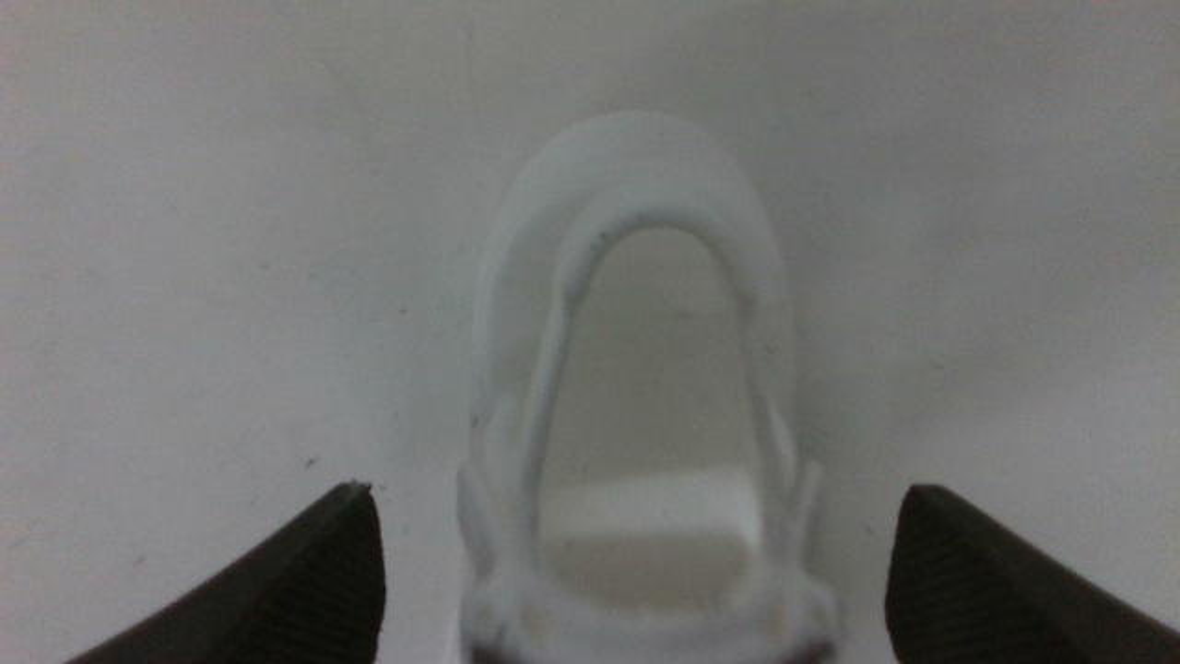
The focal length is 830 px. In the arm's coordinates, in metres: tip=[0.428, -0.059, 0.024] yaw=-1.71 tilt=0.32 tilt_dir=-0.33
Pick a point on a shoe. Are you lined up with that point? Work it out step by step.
Shoe: pixel (635, 386)
Going straight down, the gripper lands at: (613, 516)
Error right in the picture ≈ 0.004 m
Error up in the picture ≈ 0.023 m
Picture right, in the arm's axes = (cos(yaw), sin(yaw)) = (cos(-1.71), sin(-1.71)) = (-0.139, -0.990)
Picture up, in the arm's axes = (-sin(yaw), cos(yaw)) = (0.990, -0.139)
Move = error right * picture right + error up * picture up = 0.004 * (-0.139, -0.990) + 0.023 * (0.990, -0.139) = (0.022, -0.007) m
New position = tip + move = (0.428, -0.059) + (0.022, -0.007) = (0.450, -0.066) m
Length of the move = sqrt(0.022^2 + (-0.007)^2) = 0.023 m
Lined up (within 0.02 m)? 0.023 >= 0.02, so no
